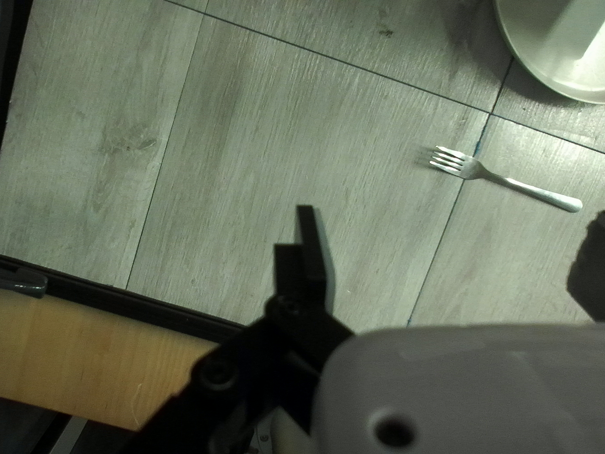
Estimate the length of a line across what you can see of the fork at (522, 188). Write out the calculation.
Real size: about 17.3 cm
Opposite edges: (433, 154), (579, 210)
Size in pixels = sqrt((579 - 433)^2 + (210 - 154)^2) = 156 px
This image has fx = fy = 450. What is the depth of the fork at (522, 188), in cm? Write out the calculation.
Depth = focal length * real size / size in pixels = 450 * 17.3 / 156 = 49.9 cm
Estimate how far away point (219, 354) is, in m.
0.100
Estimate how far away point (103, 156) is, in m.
0.458
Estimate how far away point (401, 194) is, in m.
0.477
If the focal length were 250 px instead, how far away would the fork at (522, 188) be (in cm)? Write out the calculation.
Depth = focal length * real size / size in pixels = 250 * 17.3 / 156 = 27.7 cm
